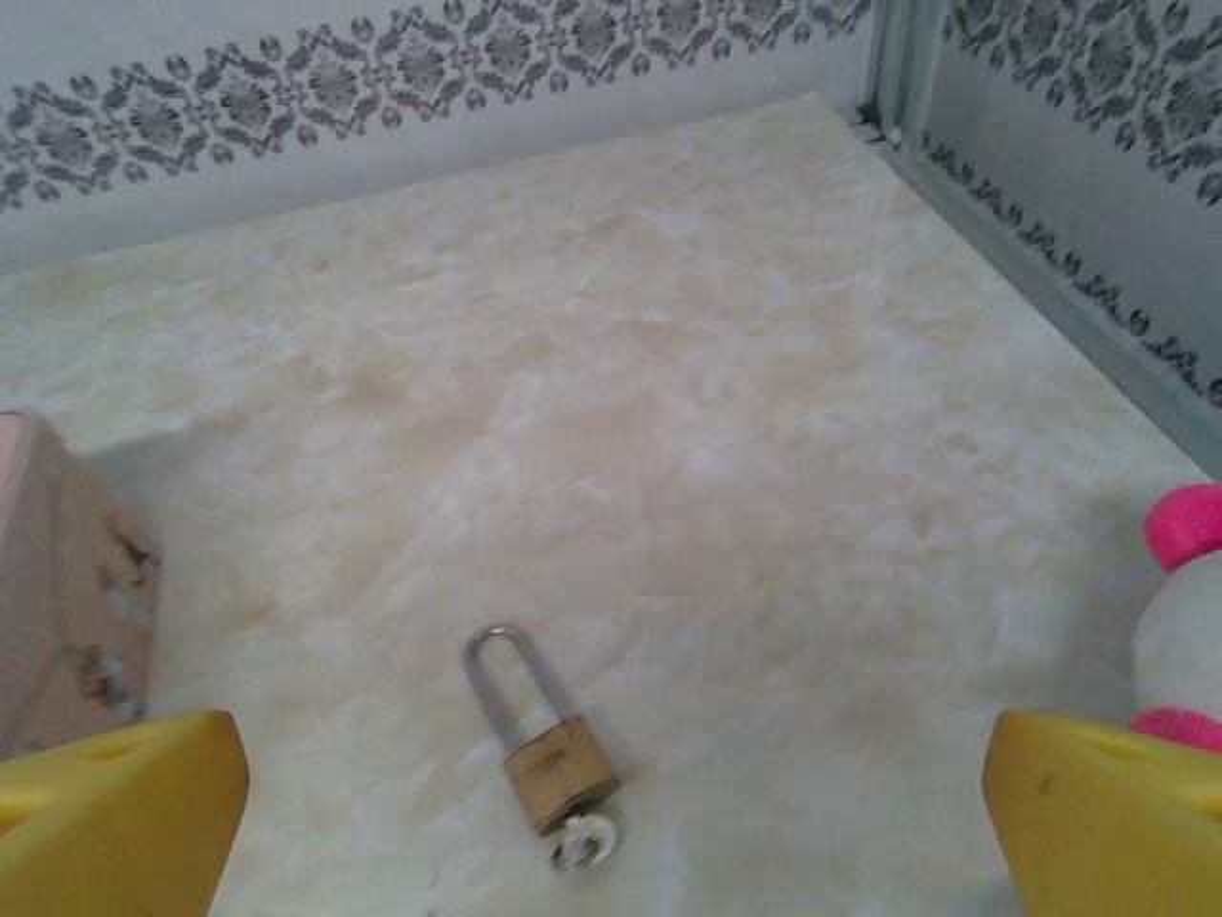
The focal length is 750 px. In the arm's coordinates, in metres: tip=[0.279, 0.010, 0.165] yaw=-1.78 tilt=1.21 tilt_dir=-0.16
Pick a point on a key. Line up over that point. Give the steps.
Key: pixel (579, 841)
Spot straight below the gripper: below the image
Offset right in the image ≈ -0.031 m
Offset up in the image ≈ 0.036 m
Image right, in the arm's axes = (cos(yaw), sin(yaw)) = (cos(-1.78), sin(-1.78)) = (-0.208, -0.978)
Image up, in the arm's axes = (-sin(yaw), cos(yaw)) = (0.978, -0.208)
Move = offset right × image right + offset up × image up = -0.031 × (-0.208, -0.978) + 0.036 × (0.978, -0.208) = (0.042, 0.023) m
Goal = tip + move = (0.279, 0.010) + (0.042, 0.023) = (0.321, 0.033) m
Distance to move = √(0.042² + 0.023²) = 0.048 m
Lined up to begin with (within 0.02 m)? 0.048 ≥ 0.02, so no
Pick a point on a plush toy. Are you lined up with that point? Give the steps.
Plush toy: pixel (1184, 612)
Spot straight below the gripper: below the image
Offset right in the image ≈ 0.143 m
Offset up in the image ≈ 0.070 m
Image right, in the arm's axes = (cos(yaw), sin(yaw)) = (cos(-1.78), sin(-1.78)) = (-0.208, -0.978)
Image up, in the arm's axes = (-sin(yaw), cos(yaw)) = (0.978, -0.208)
Move = offset right × image right + offset up × image up = 0.143 × (-0.208, -0.978) + 0.070 × (0.978, -0.208) = (0.039, -0.154) m
Goal = tip + move = (0.279, 0.010) + (0.039, -0.154) = (0.318, -0.144) m
Distance to move = √(0.039² + (-0.154)²) = 0.159 m
Lined up (within 0.02 m)? 0.159 ≥ 0.02, so no
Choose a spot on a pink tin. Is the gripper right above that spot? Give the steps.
Pink tin: pixel (67, 593)
Spot straight below the gripper: below the image
Offset right in the image ≈ -0.202 m
Offset up in the image ≈ 0.106 m
Image right, in the arm's axes = (cos(yaw), sin(yaw)) = (cos(-1.78), sin(-1.78)) = (-0.208, -0.978)
Image up, in the arm's axes = (-sin(yaw), cos(yaw)) = (0.978, -0.208)
Move = offset right × image right + offset up × image up = -0.202 × (-0.208, -0.978) + 0.106 × (0.978, -0.208) = (0.146, 0.176) m
Goal = tip + move = (0.279, 0.010) + (0.146, 0.176) = (0.425, 0.186) m
Distance to move = √(0.146² + 0.176²) = 0.229 m
Lined up (within 0.02 m)? 0.229 ≥ 0.02, so no
